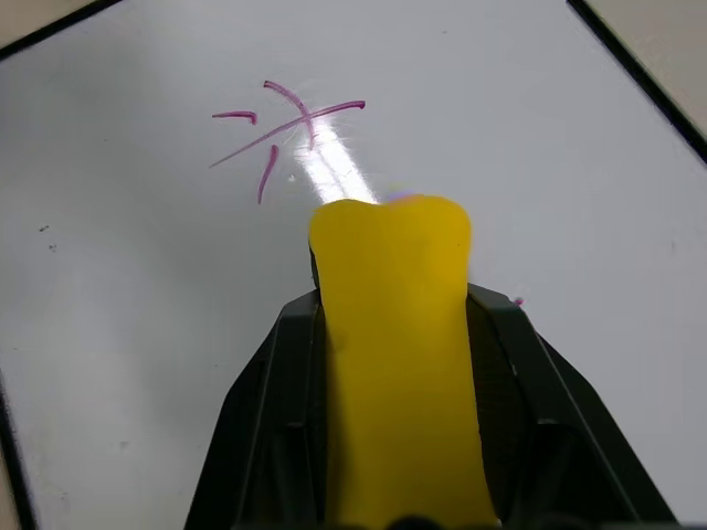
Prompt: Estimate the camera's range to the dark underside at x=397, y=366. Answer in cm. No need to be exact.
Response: It's about 8 centimeters away.

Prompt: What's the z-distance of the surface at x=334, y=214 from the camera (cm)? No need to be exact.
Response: About 9 centimeters from the camera.

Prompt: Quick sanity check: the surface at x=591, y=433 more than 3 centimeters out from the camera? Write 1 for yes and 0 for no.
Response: 1

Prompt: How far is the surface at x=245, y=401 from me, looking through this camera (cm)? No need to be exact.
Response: The camera is 7 centimeters from the surface at x=245, y=401.

